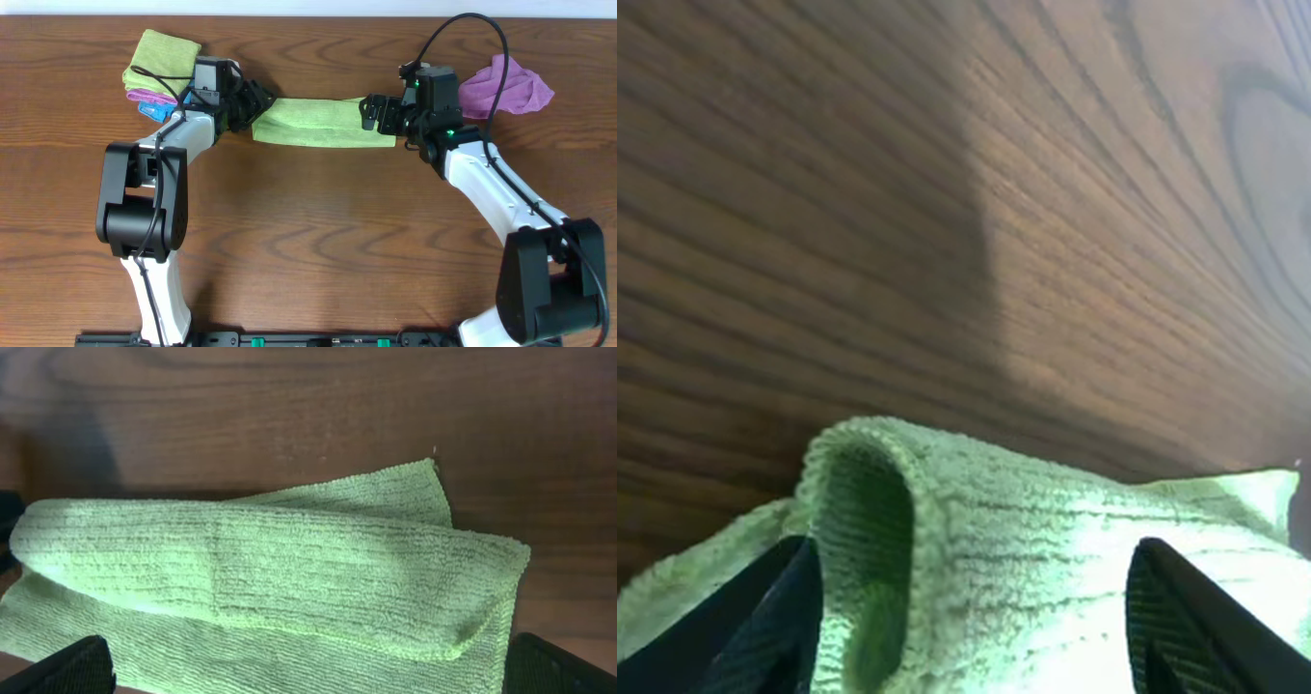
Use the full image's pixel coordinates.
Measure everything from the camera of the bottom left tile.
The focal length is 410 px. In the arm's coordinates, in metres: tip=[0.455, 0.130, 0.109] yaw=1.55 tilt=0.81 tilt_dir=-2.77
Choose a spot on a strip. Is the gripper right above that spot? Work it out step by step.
Strip: at (269, 576)
Where the gripper would land: (387, 657)
Gap right in the picture ≈ -0.055 m
Gap up in the picture ≈ 0.039 m
Picture right, in the arm's axes = (cos(yaw), sin(yaw)) = (cos(1.55), sin(1.55)) = (0.021, 1.000)
Picture up, in the arm's axes = (-sin(yaw), cos(yaw)) = (-1.000, 0.021)
Move = gap right · picture right + gap up · picture up = -0.055 · (0.021, 1.000) + 0.039 · (-1.000, 0.021) = (-0.040, -0.054) m
Goal = tip + move = (0.455, 0.130) + (-0.040, -0.054) = (0.415, 0.076) m
Length of the move = √((-0.040)² + (-0.054)²) = 0.067 m
Lined up (within 0.02 m)? 0.067 ≥ 0.02, so no
